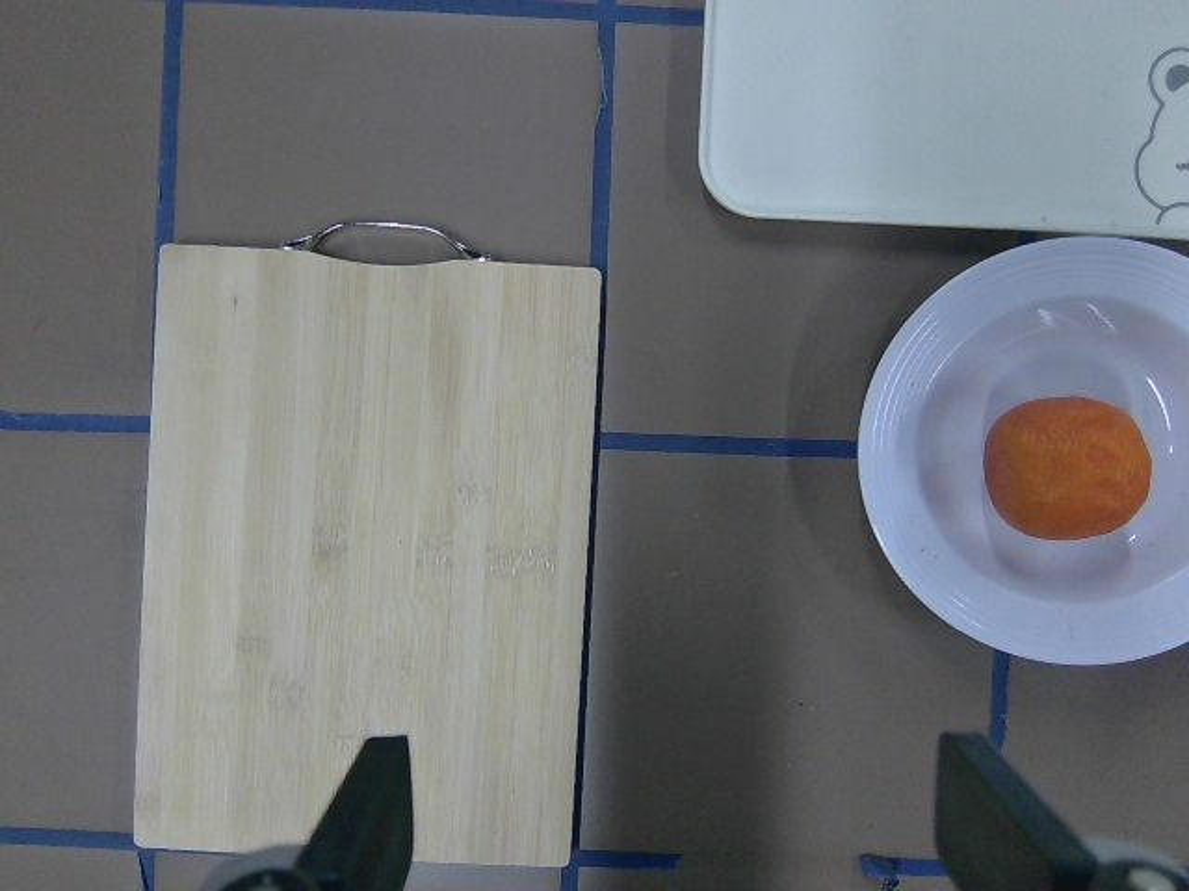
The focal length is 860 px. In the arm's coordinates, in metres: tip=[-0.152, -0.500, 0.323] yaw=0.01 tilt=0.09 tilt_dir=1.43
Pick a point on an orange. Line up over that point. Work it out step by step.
Orange: pixel (1067, 463)
Going straight down, the gripper lands at: (615, 539)
Offset right in the picture ~ 0.226 m
Offset up in the picture ~ 0.043 m
Picture right, in the arm's axes = (cos(yaw), sin(yaw)) = (cos(0.01), sin(0.01)) = (1.000, 0.010)
Picture up, in the arm's axes = (-sin(yaw), cos(yaw)) = (-0.010, 1.000)
Move = offset right * picture right + offset up * picture up = 0.226 * (1.000, 0.010) + 0.043 * (-0.010, 1.000) = (0.226, 0.045) m
Goal = tip + move = (-0.152, -0.500) + (0.226, 0.045) = (0.074, -0.455) m
Distance to move = sqrt(0.226**2 + 0.045**2) = 0.230 m
Lined up before the move (within 0.02 m)? 0.230 >= 0.02, so no
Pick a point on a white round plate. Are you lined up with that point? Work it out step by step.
White round plate: pixel (1063, 316)
Going straight down, the gripper lands at: (615, 539)
Offset right in the picture ~ 0.242 m
Offset up in the picture ~ 0.121 m
Picture right, in the arm's axes = (cos(yaw), sin(yaw)) = (cos(0.01), sin(0.01)) = (1.000, 0.010)
Picture up, in the arm's axes = (-sin(yaw), cos(yaw)) = (-0.010, 1.000)
Move = offset right * picture right + offset up * picture up = 0.242 * (1.000, 0.010) + 0.121 * (-0.010, 1.000) = (0.241, 0.123) m
Goal = tip + move = (-0.152, -0.500) + (0.241, 0.123) = (0.089, -0.377) m
Distance to move = sqrt(0.241**2 + 0.123**2) = 0.271 m
Lined up (within 0.02 m)? 0.271 >= 0.02, so no
